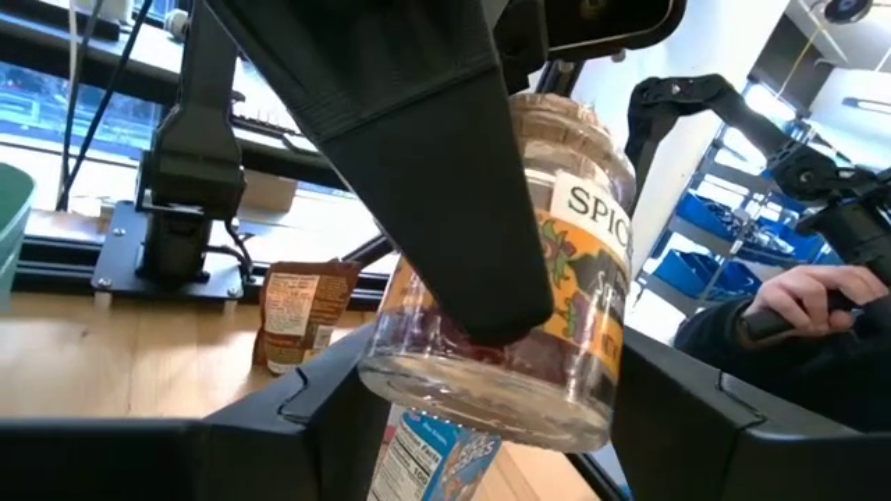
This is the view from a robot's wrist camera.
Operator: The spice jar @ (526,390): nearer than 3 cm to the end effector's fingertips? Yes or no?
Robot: no
